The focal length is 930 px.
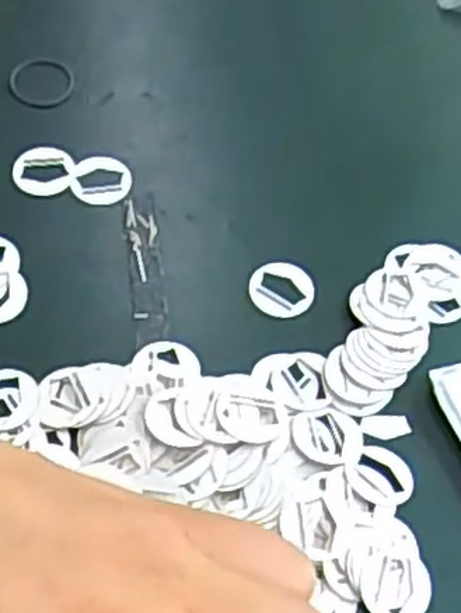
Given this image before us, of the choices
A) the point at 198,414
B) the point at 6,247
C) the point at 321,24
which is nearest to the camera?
the point at 198,414

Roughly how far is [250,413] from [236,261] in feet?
0.178

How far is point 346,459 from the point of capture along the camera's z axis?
236 mm

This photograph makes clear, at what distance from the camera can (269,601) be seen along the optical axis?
0.173 metres

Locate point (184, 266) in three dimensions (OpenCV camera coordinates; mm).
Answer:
(-13, -11, 268)

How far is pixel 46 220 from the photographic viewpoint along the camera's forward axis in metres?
0.274

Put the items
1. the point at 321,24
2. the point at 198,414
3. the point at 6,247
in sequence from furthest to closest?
the point at 321,24
the point at 6,247
the point at 198,414

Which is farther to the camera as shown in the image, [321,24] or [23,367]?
[321,24]

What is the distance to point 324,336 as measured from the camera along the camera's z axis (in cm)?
25.8

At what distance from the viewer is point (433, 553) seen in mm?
227

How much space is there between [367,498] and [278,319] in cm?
5.8

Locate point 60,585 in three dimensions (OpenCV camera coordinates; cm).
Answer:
(-2.8, 4.7, 15.2)

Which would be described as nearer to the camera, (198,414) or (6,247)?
(198,414)

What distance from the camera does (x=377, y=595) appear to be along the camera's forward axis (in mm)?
216

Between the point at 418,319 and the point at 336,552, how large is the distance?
0.249 ft

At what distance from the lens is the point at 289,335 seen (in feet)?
0.843

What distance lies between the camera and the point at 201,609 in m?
0.163

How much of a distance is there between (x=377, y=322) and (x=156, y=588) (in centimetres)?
12.2

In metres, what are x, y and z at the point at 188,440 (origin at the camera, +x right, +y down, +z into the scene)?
(-0.010, 0.033, 0.228)

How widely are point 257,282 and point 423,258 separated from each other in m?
0.050

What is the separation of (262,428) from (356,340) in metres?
0.040

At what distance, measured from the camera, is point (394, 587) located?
21.8 centimetres

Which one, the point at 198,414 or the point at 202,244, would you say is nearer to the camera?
the point at 198,414
